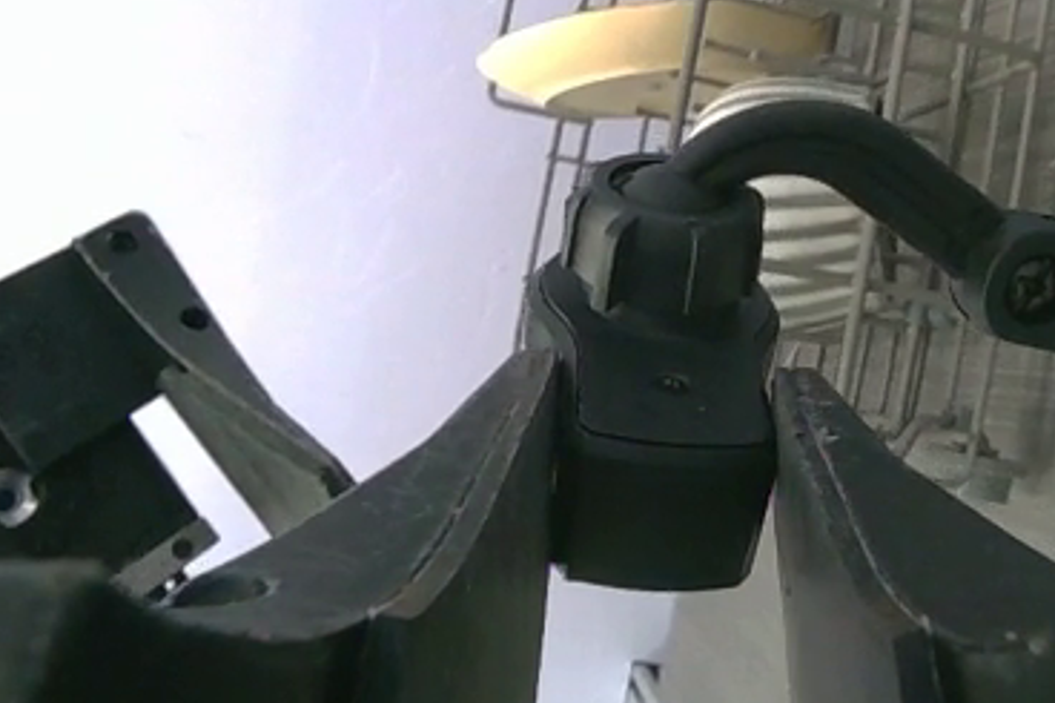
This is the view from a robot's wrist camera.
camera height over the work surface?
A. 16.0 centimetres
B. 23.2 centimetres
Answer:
B. 23.2 centimetres
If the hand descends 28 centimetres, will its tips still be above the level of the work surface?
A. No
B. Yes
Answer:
A. No
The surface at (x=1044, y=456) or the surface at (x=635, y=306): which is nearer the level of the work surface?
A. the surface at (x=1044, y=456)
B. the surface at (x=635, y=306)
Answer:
A. the surface at (x=1044, y=456)
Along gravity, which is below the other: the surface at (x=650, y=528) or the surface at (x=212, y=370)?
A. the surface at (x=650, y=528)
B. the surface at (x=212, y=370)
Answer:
A. the surface at (x=650, y=528)
